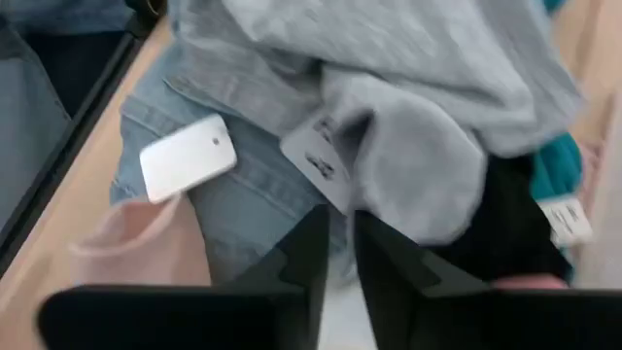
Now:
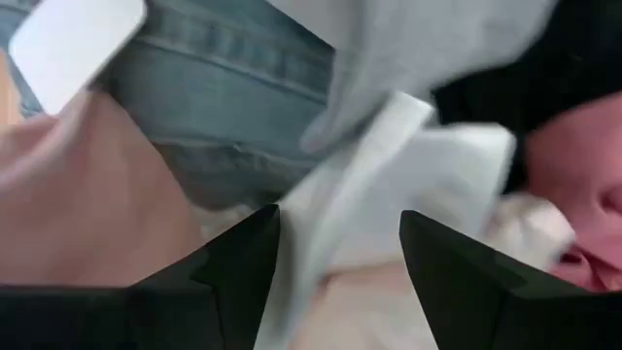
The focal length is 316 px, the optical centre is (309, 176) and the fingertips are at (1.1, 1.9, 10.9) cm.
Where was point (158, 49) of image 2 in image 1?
[234, 181]
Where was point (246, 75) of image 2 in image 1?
[282, 211]
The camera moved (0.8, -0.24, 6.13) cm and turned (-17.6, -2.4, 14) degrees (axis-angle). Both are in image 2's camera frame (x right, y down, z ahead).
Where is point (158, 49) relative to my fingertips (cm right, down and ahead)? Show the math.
Match in image 1: (234, 181)
Lens distortion: small
With the camera's turn undone = (234, 181) rotated by (17.6, 2.4, -14) degrees = (237, 100)
Shift in x = 237 - 158 = 79 px
Pixels from centre = 237 - 309 = -72 px
Depth = (focal length × move right - pixels from centre × move ahead) / shift = (316 × 0.8 - (-72) × 6.13) / 79 = (252.8 - (-441.36)) / 79 = 694.16 / 79 = 8.8 cm
Right of the camera = (x - centre x) × depth / focal length = (158 - 309) × 8.8 / 316 = -4.2 cm
Down from the camera = (y - centre y) × depth / focal length = (49 - 176) × 8.8 / 316 = -3.5 cm
From the fingertips = (right, down, depth) - fingertips = (-4.2, -3.5, 8.8) - (1.1, 1.9, 10.9) = (-5.3, -5.4, -2.1) cm
If I closed now, would that point be between the fingertips? no
